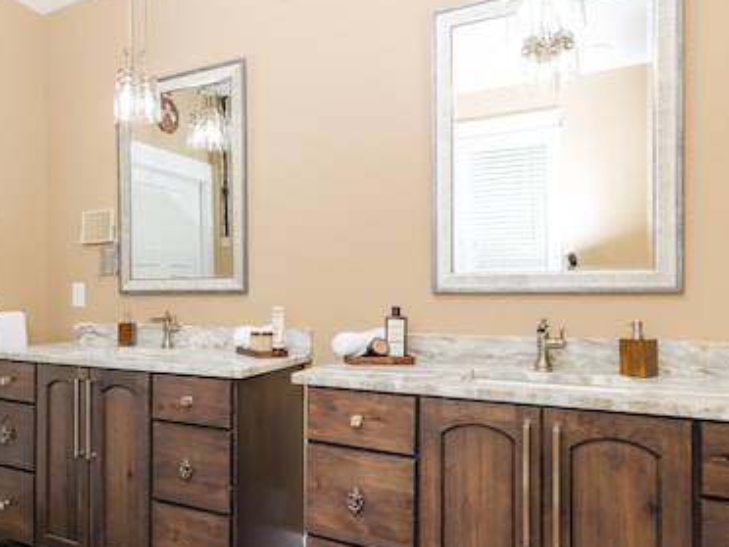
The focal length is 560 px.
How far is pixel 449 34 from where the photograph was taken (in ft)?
7.05

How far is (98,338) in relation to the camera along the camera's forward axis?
2.66 meters

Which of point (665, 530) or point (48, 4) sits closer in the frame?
point (665, 530)

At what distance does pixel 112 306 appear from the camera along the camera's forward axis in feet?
8.71

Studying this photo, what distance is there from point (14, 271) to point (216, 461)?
169cm

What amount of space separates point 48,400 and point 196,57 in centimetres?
165

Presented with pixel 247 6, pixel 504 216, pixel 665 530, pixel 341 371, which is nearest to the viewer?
pixel 665 530

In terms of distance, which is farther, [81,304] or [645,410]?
[81,304]

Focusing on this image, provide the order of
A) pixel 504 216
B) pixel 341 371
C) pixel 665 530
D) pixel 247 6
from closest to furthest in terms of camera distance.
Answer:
pixel 665 530 → pixel 341 371 → pixel 504 216 → pixel 247 6

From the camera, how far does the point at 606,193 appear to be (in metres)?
1.98

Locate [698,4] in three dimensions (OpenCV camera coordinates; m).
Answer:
(0.98, -0.81, 1.94)

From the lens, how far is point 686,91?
194cm

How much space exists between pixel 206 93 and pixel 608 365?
6.32 ft

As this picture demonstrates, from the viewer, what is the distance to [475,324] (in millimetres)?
2093

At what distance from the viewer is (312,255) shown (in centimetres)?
232

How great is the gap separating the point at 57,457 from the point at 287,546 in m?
0.97

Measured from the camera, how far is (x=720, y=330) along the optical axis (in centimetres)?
188

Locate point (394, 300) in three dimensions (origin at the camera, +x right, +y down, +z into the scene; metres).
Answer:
(0.10, 0.11, 2.19)

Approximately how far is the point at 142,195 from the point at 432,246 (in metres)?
1.42

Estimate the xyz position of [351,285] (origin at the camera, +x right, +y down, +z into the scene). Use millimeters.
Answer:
(-66, 50, 2259)

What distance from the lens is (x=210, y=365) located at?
1.84 m

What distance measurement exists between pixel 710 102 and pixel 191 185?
1.91m

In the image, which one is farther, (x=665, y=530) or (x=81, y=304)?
(x=81, y=304)
